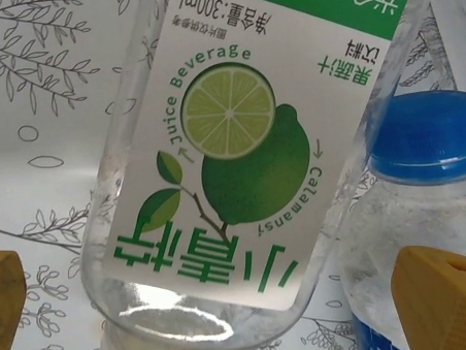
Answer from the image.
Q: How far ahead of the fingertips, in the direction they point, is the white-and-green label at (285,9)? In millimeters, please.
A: Roughly 22mm ahead of the tips.
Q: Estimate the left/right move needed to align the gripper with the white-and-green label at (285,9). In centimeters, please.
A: 1.7cm to the right, approximately.
